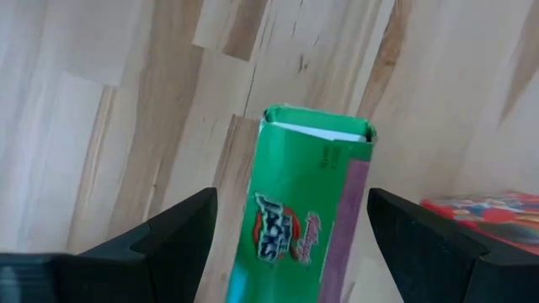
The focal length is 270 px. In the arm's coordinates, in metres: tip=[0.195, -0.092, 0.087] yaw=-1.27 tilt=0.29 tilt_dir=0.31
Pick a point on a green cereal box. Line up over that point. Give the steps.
Green cereal box: at (303, 220)
Going straight down, the gripper lands at: (296, 201)
Error right in the image ≈ 0.000 m
Error up in the image ≈ 0.000 m
Image right, in the arm's axes = (cos(yaw), sin(yaw)) = (cos(-1.27), sin(-1.27)) = (0.296, -0.955)
Image up, in the arm's axes = (-sin(yaw), cos(yaw)) = (0.955, 0.296)
Move = error right × image right + error up × image up = 0.000 × (0.296, -0.955) + 0.000 × (0.955, 0.296) = (0.000, 0.000) m
New position = tip + move = (0.195, -0.092) + (0.000, 0.000) = (0.195, -0.092) m
Length of the move = √(0.000² + 0.000²) = 0.000 m
Lined up before the move (within 0.02 m)? 0.000 < 0.02, so yes
